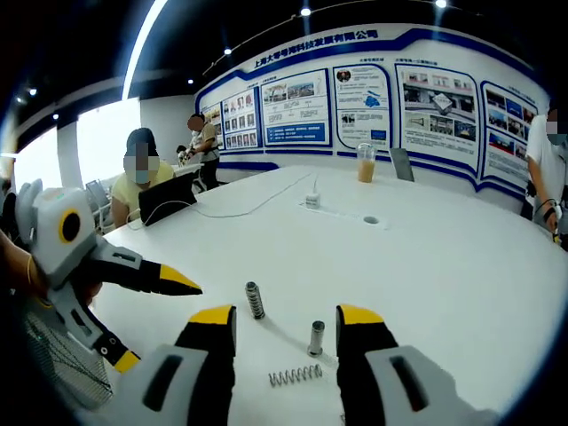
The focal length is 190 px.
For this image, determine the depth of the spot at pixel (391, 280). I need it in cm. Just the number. 25.0
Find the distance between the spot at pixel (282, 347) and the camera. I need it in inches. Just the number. 6.8
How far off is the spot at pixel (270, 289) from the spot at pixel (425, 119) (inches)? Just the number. 83.4
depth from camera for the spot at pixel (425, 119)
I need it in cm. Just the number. 131.4
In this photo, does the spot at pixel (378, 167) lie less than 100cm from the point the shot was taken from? No.
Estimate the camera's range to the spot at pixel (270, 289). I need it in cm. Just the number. 25.9
